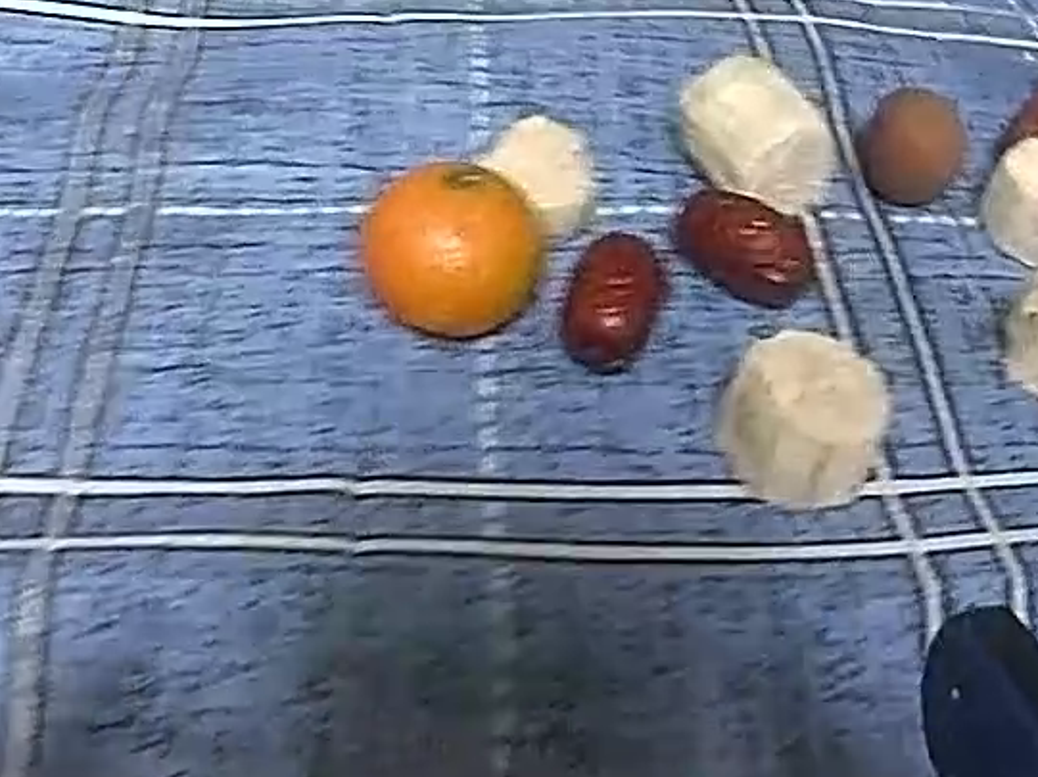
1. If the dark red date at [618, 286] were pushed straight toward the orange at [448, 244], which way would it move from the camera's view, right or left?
left
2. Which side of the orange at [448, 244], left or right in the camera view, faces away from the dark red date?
left
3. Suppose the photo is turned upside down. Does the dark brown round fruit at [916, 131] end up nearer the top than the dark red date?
no
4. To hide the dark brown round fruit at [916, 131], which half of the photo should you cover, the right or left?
right
